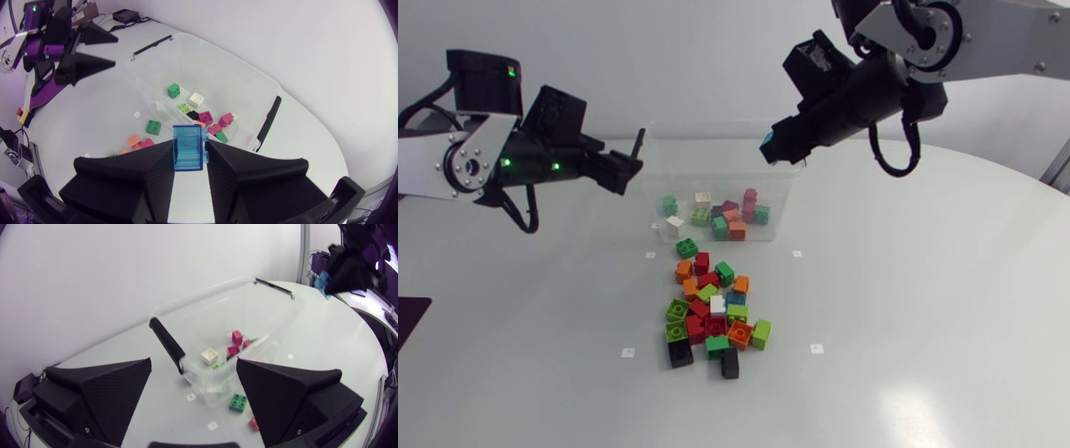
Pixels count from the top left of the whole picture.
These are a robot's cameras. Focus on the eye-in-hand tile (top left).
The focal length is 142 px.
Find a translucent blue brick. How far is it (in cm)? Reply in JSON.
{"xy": [189, 147], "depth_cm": 9.5}
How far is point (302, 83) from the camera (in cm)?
42.8
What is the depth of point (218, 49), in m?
0.298
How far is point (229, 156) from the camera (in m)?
0.061
